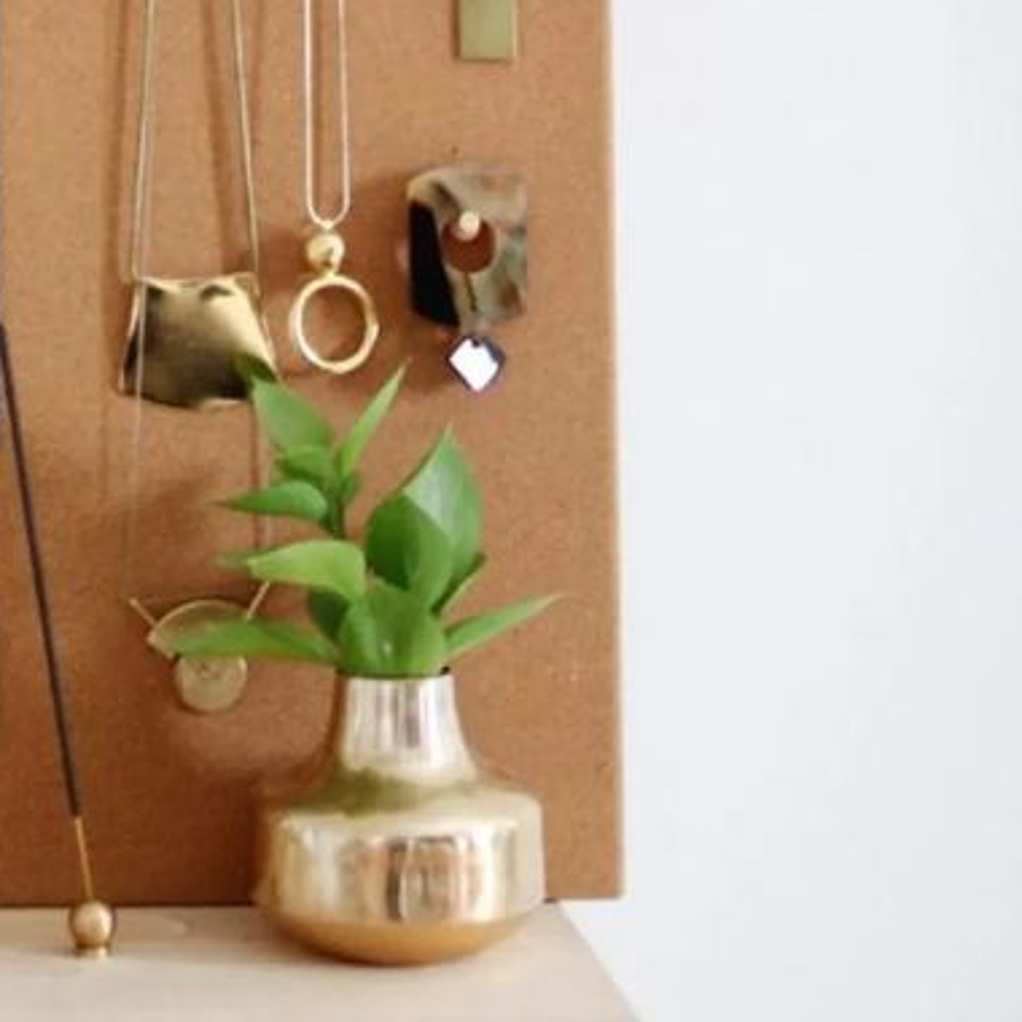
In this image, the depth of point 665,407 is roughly 5.3 feet.
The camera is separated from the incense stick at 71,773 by 4.4 feet.
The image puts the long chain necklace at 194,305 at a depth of 4.5 feet.
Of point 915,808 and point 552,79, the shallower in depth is point 552,79.
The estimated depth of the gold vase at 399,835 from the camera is 4.2 feet.
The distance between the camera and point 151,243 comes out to 4.6 feet.
